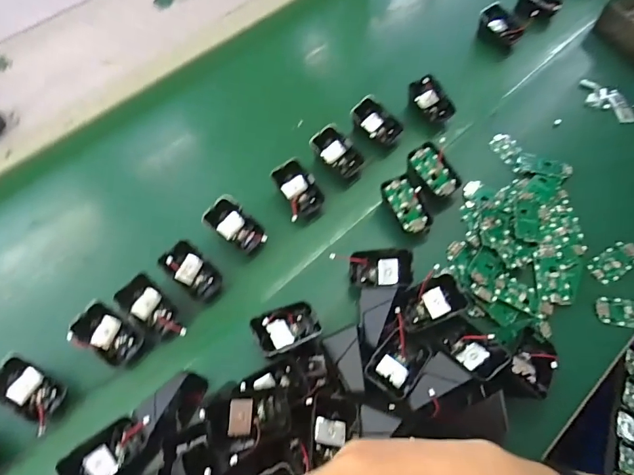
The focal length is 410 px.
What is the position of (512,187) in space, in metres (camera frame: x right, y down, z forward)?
(0.243, -0.061, 0.512)

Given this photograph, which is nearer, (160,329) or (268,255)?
(160,329)

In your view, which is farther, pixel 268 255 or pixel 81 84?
pixel 81 84

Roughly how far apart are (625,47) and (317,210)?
0.54 metres

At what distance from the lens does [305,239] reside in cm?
51.5

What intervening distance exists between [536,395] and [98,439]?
0.41m

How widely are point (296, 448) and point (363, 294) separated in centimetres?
16.0

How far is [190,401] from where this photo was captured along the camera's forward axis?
1.365 ft

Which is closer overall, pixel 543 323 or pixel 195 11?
pixel 543 323

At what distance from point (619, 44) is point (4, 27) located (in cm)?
115.7

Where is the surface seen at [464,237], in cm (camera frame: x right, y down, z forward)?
(17.4, 0.0, 48.9)

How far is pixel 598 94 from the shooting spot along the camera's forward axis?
23.73 inches

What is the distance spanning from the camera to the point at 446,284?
0.44 metres

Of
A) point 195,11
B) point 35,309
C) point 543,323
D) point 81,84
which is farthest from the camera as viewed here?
point 195,11

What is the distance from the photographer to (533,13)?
2.058 feet

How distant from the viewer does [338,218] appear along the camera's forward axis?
523mm

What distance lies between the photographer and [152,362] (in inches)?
17.79

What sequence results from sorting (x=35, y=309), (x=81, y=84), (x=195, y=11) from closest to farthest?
(x=35, y=309), (x=81, y=84), (x=195, y=11)

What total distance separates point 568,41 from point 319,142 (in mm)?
468

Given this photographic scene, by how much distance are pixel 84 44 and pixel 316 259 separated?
0.58m

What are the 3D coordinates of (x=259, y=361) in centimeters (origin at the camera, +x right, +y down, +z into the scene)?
(-6.0, 12.9, 43.2)

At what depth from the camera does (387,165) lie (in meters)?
0.56

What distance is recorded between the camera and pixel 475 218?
0.50 metres
